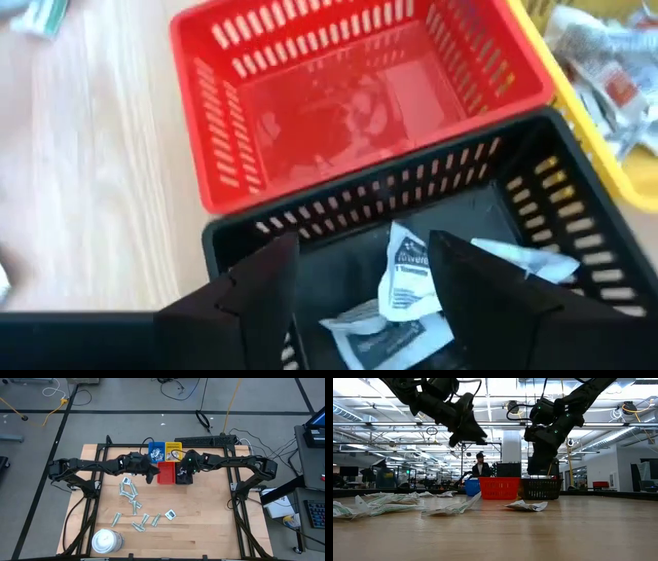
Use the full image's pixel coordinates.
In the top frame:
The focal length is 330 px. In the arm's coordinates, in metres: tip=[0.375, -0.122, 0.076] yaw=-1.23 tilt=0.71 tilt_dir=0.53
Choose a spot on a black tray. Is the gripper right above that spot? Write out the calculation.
Black tray: at (339, 222)
Where the gripper would land: (371, 266)
Gap right in the image ≈ -0.015 m
Gap up in the image ≈ 0.020 m
Image right, in the arm's axes = (cos(yaw), sin(yaw)) = (cos(-1.23), sin(-1.23)) = (0.334, -0.942)
Image up, in the arm's axes = (-sin(yaw), cos(yaw)) = (0.942, 0.334)
Move = gap right * image right + gap up * image up = -0.015 * (0.334, -0.942) + 0.020 * (0.942, 0.334) = (0.014, 0.021) m
New position = tip + move = (0.375, -0.122) + (0.014, 0.021) = (0.389, -0.101) m
Distance to move = sqrt(0.014^2 + 0.021^2) = 0.025 m
Lined up (within 0.02 m)? 0.025 >= 0.02, so no
